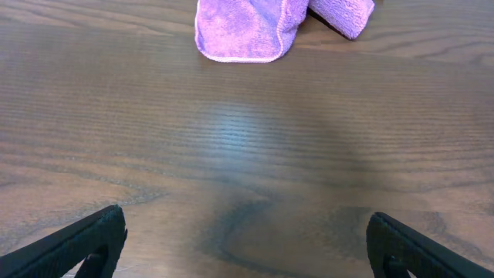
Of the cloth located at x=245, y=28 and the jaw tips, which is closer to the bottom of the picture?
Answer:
the jaw tips
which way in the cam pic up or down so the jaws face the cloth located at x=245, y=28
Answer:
up
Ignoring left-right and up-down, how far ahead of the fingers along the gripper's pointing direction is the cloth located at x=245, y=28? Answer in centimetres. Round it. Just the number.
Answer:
22
